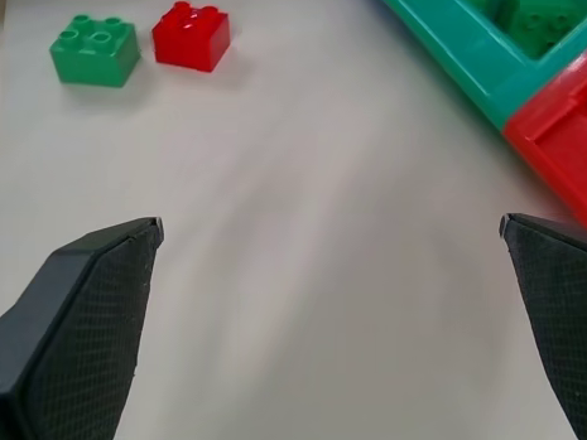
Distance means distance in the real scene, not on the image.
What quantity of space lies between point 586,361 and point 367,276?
0.364 feet

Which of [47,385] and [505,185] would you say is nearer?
[47,385]

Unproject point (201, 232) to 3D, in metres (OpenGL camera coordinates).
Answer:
(-0.036, -0.005, -0.197)

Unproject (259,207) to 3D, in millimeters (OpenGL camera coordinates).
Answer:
(-14, 5, -206)

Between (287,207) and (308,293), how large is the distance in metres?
0.041

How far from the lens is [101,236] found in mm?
84

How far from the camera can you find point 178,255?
7.45 inches

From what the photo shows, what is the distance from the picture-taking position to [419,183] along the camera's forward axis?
0.705 feet

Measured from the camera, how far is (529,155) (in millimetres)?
189

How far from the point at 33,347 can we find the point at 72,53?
0.210 m

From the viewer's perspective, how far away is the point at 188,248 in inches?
7.54

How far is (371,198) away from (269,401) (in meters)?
0.093

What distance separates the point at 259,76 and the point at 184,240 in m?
0.113

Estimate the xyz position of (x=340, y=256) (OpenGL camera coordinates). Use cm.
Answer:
(1.8, -1.4, -19.0)

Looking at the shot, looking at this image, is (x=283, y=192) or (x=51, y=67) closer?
(x=283, y=192)

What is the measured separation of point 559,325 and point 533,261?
13mm

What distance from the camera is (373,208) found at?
0.675 ft

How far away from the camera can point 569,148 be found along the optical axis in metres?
0.179

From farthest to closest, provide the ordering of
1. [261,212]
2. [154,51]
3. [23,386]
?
[154,51] > [261,212] > [23,386]

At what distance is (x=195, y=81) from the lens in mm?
261

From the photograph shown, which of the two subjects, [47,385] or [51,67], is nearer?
[47,385]

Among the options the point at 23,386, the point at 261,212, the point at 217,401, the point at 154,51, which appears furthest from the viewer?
the point at 154,51

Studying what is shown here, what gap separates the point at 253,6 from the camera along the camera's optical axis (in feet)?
1.034
